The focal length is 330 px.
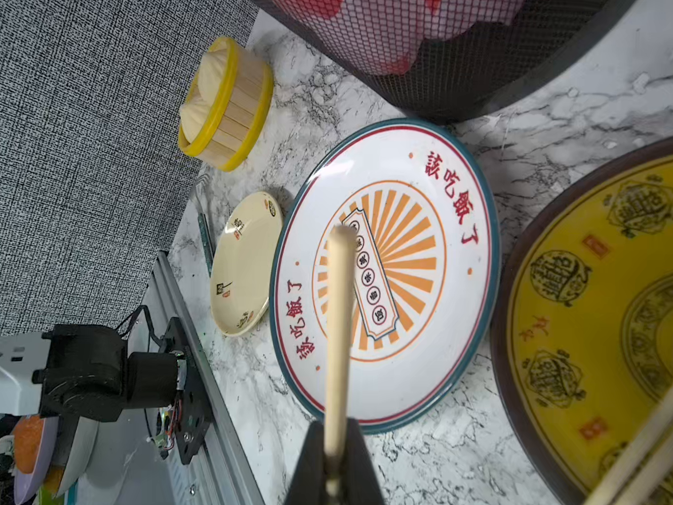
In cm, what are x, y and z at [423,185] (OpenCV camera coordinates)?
(5.9, -4.3, 22.5)

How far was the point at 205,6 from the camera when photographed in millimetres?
588

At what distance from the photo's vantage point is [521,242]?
0.163 meters

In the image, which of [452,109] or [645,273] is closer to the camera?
[645,273]

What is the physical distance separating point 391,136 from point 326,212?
0.281ft

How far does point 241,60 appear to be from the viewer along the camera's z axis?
17.10 inches

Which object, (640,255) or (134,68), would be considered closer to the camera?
(640,255)

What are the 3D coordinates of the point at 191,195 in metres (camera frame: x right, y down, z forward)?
(-0.272, -0.099, 0.618)

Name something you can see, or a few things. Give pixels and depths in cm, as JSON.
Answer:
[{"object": "white plate", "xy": [384, 181], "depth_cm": 25.4}]

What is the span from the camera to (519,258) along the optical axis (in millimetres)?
163

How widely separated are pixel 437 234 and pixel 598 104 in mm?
100

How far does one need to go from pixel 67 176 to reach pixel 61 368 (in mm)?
376

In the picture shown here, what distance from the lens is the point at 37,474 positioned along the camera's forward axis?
0.614 meters

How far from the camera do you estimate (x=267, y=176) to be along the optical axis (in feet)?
1.355

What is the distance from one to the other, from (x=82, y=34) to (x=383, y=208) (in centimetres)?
58.2

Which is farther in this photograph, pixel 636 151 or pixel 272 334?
pixel 272 334

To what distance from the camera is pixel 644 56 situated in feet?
0.518

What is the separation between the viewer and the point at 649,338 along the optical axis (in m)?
0.133
